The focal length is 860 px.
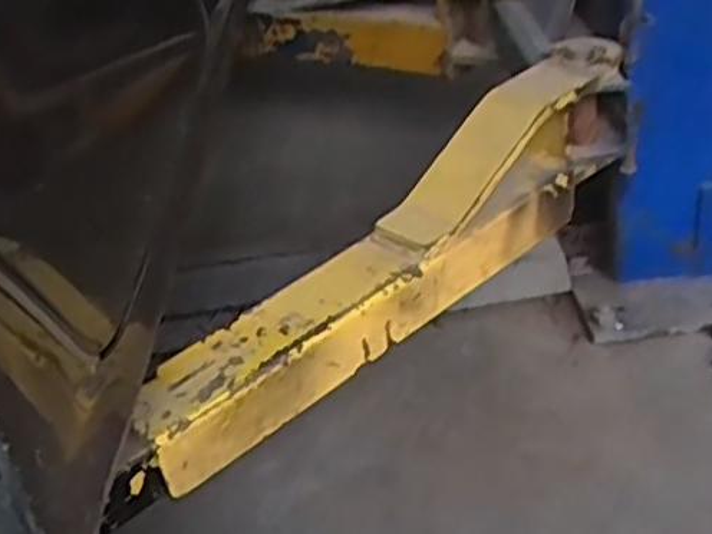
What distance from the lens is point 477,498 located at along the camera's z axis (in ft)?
3.451

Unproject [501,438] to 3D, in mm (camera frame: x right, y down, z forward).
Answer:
(187, 221, 1117)

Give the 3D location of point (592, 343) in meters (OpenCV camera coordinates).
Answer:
(0.343, 0.112, 1.266)

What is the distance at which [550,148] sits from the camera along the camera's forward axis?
3.587 feet

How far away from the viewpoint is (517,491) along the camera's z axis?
1.057 metres

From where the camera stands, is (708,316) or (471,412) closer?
(471,412)

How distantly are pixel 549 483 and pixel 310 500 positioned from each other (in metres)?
0.292

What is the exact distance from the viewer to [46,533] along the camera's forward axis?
1.613ft

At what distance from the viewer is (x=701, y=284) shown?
134.9cm

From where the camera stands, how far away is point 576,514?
3.329 ft

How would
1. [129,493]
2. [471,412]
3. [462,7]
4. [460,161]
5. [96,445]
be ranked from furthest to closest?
[462,7] > [471,412] > [460,161] > [129,493] > [96,445]

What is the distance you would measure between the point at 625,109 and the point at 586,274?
316 mm

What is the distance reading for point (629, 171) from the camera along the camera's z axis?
1.205 metres

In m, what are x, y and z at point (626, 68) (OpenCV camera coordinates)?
(0.350, -0.258, 1.131)

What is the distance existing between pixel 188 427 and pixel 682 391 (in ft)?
2.336

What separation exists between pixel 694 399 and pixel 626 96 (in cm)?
41.0

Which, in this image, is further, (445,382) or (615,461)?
(445,382)

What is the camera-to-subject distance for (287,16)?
1.730 m

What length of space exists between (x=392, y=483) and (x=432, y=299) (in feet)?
0.881

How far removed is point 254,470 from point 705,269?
2.522ft

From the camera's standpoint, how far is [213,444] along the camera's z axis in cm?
80.0

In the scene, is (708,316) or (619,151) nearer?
(619,151)

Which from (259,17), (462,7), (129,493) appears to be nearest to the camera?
(129,493)
